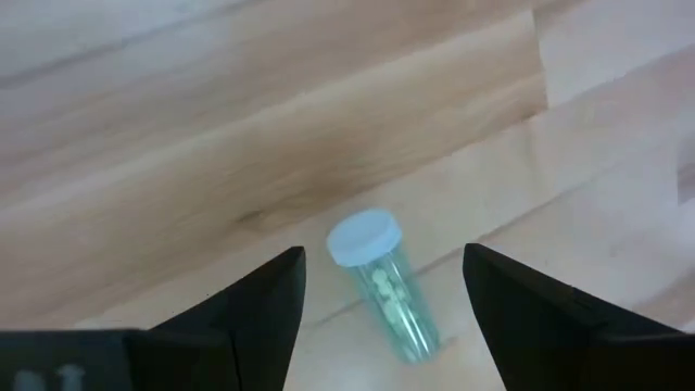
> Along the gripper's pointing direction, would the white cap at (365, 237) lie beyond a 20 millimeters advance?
yes
